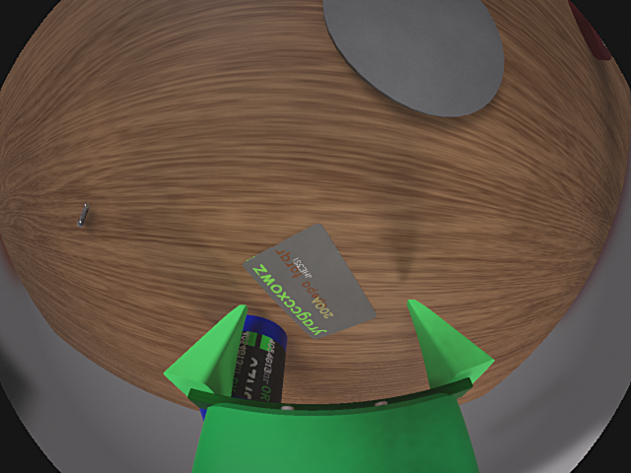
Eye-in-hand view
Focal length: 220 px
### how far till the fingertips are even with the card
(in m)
0.009

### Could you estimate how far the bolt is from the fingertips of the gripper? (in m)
0.206

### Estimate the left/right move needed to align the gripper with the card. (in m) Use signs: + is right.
-0.010

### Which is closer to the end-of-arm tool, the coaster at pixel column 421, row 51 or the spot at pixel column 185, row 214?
spot at pixel column 185, row 214

